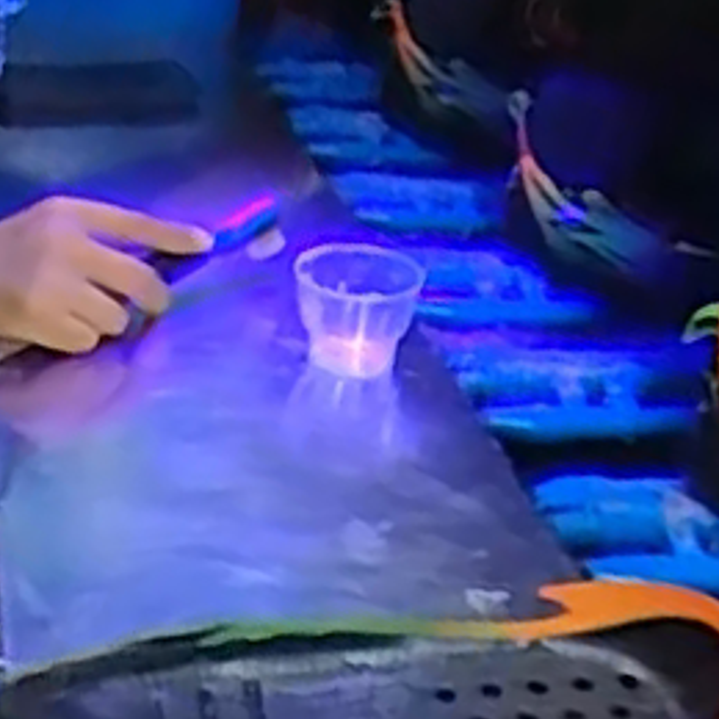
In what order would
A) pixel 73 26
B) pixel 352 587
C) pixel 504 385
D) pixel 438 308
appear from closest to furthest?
pixel 352 587
pixel 504 385
pixel 438 308
pixel 73 26

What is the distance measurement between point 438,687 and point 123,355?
301 mm

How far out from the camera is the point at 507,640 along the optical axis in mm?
560

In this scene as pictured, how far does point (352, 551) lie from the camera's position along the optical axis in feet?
2.134

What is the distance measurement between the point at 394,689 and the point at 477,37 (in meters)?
0.716

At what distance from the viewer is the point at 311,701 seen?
1.760 feet

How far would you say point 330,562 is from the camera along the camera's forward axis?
2.110 ft

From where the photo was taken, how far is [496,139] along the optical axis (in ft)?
3.785

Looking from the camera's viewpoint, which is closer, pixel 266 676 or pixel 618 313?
pixel 266 676

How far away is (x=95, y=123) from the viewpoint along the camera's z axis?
1.114 metres

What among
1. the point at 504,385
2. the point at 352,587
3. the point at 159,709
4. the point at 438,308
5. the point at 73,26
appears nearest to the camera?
the point at 159,709

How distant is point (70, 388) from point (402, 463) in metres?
0.167

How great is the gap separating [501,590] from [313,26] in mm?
861

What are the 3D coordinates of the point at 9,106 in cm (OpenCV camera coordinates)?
(-24.6, -17.8, 108.3)

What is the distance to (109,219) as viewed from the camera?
77.0 cm

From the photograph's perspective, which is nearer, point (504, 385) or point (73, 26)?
point (504, 385)

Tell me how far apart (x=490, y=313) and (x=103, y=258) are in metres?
0.309

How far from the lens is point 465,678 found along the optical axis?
0.548 metres

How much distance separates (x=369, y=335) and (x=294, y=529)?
15.4 centimetres

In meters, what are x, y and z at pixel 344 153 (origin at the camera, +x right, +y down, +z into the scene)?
(-0.012, -0.162, 1.208)

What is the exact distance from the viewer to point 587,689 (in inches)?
21.63

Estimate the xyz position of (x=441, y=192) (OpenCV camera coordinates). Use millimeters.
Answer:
(60, -122, 1127)

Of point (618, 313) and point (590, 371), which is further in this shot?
point (618, 313)
